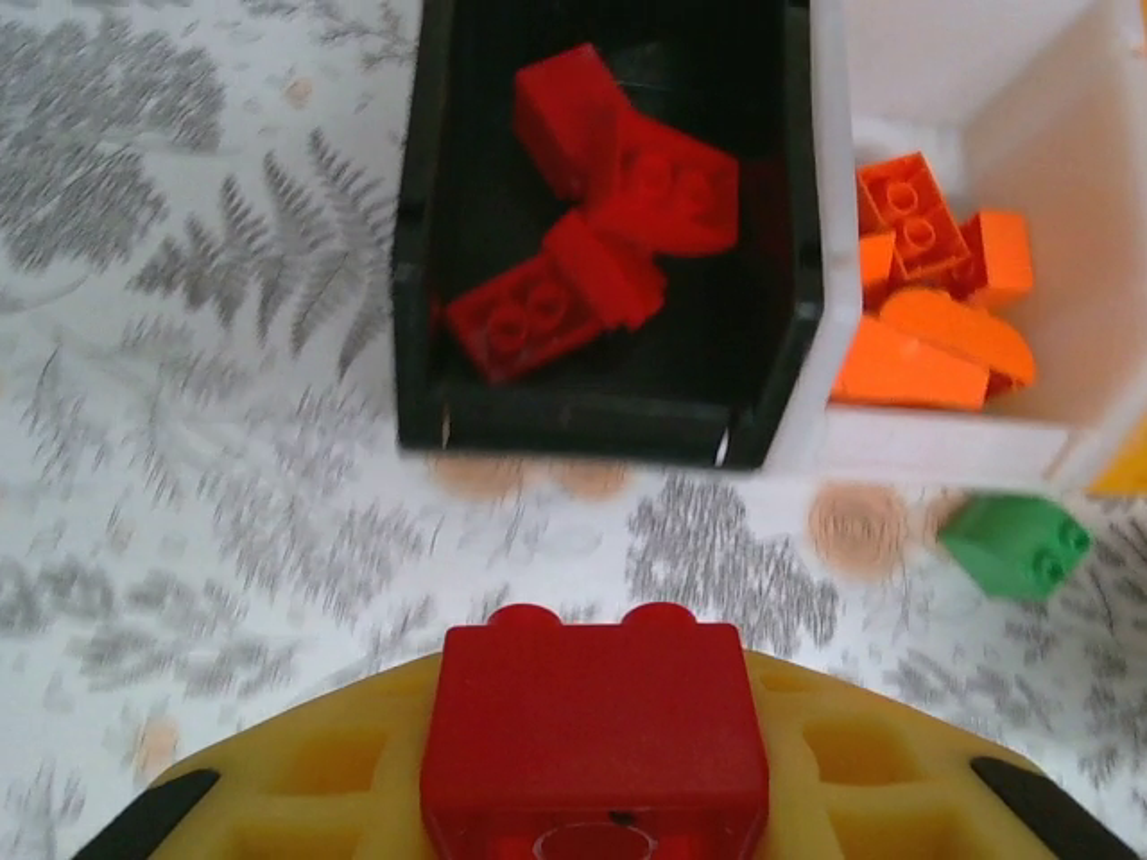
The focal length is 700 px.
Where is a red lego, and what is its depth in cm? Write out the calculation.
Location: (583, 742)
Edges: (429, 731), (758, 731)
Apparent size = 758 - 429 = 329 px
True size ~ 3.0 cm
Depth = focal length * true size / apparent size = 700 * 3.0 / 329 = 6.4 cm
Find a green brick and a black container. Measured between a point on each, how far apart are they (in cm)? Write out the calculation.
Green brick: pixel (1017, 545), depth ~ 24.6 cm
Black container: pixel (739, 106), depth ~ 25.1 cm
Gap in the image plane ~ 18.6 cm
Depth gap = 25.1 - 24.6 = 0.5 cm
Straight-line distance = sqrt(gap in the image plane**2 + depth gap**2) = sqrt(18.6**2 + 0.5**2) = 18.6 cm
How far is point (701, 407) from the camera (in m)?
0.221
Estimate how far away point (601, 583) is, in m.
0.250
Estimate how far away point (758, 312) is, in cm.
22.3
